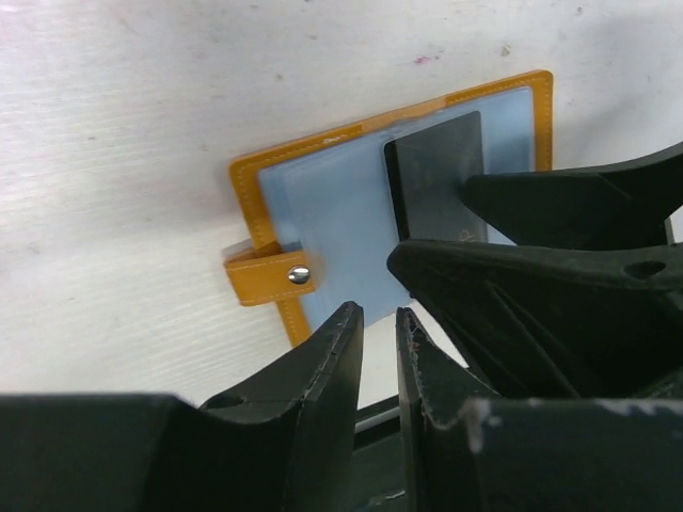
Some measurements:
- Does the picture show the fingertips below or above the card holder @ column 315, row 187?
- below
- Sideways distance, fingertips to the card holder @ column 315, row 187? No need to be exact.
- 30 mm to the left
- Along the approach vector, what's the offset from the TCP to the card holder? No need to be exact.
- about 73 mm
